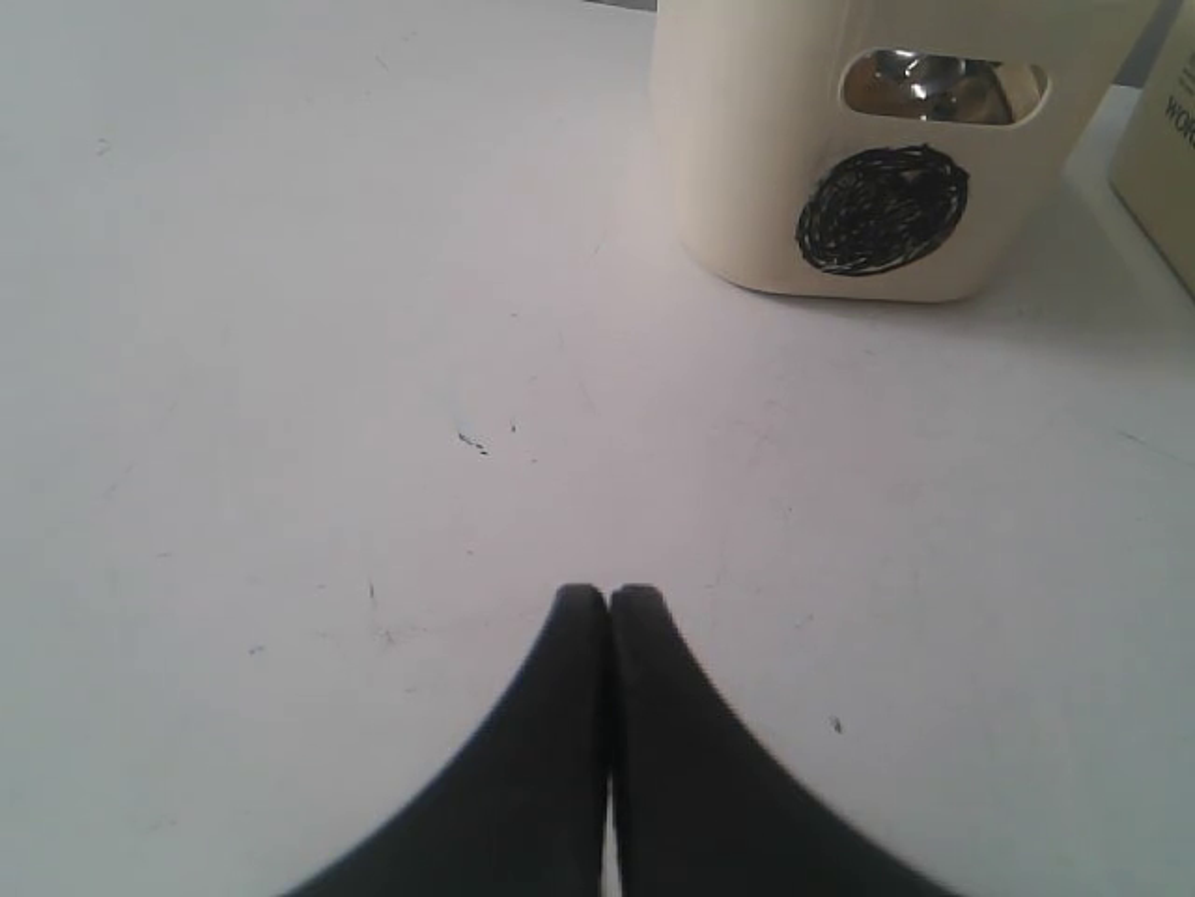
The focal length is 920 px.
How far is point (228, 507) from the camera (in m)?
0.290
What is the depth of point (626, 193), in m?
0.470
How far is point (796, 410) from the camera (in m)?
0.361
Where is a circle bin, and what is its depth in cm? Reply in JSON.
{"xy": [861, 148], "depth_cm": 35.3}
